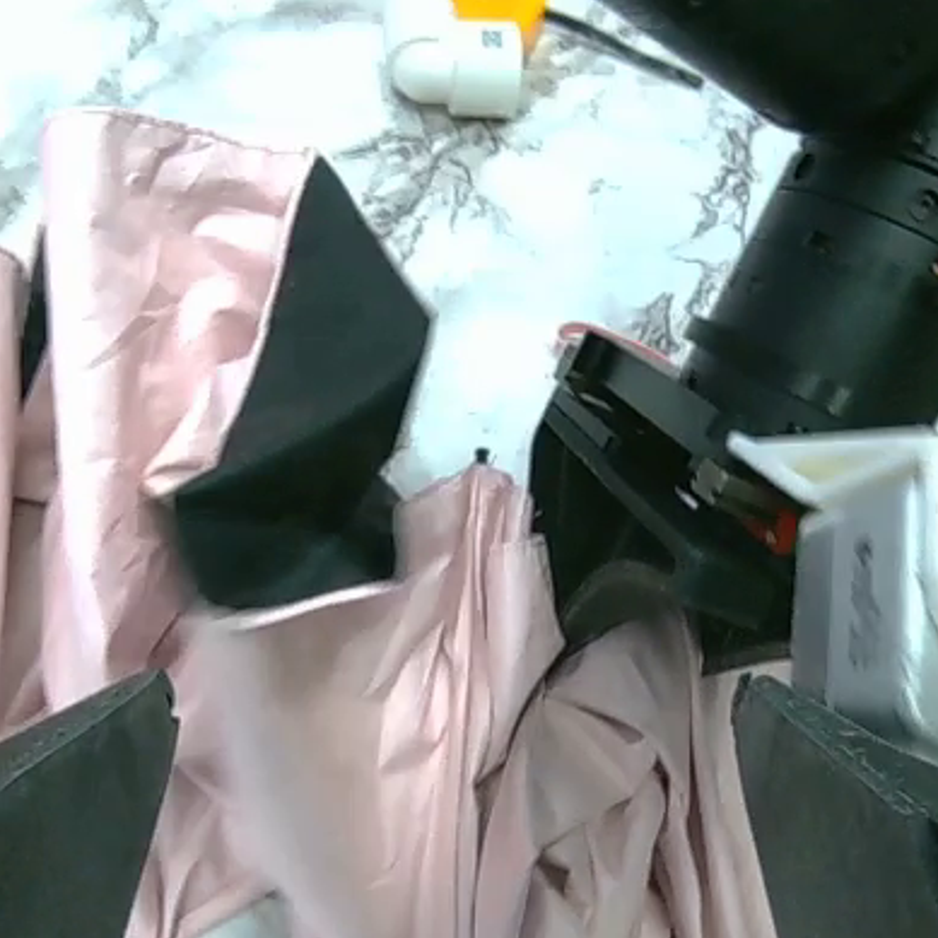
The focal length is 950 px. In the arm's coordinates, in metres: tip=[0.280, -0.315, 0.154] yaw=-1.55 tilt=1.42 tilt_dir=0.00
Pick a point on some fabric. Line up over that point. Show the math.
Fabric: pixel (495, 818)
Where the gripper would land: (416, 837)
Gap right in the image ≈ 0.018 m
Gap up in the image ≈ 0.006 m
Image right, in the arm's axes = (cos(yaw), sin(yaw)) = (cos(-1.55), sin(-1.55)) = (0.021, -1.000)
Image up, in the arm's axes = (-sin(yaw), cos(yaw)) = (1.000, 0.021)
Move = gap right × image right + gap up × image up = 0.018 × (0.021, -1.000) + 0.006 × (1.000, 0.021) = (0.006, -0.018) m
New position = tip + move = (0.280, -0.315) + (0.006, -0.018) = (0.286, -0.333) m
Distance to move = √(0.006² + (-0.018)²) = 0.019 m
Lined up before moving (within 0.02 m)? 0.019 < 0.02, so yes
